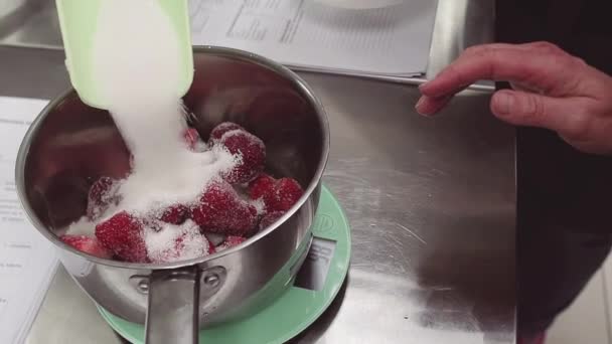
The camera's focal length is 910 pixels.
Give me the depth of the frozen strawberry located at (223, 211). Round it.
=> 21 inches
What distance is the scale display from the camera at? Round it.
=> 21 inches
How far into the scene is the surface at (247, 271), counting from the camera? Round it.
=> 18 inches
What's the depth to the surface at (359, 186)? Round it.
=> 24 inches
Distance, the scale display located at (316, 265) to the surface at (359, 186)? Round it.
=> 3 inches
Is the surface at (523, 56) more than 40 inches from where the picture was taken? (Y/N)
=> N
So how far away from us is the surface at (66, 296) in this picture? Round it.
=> 22 inches
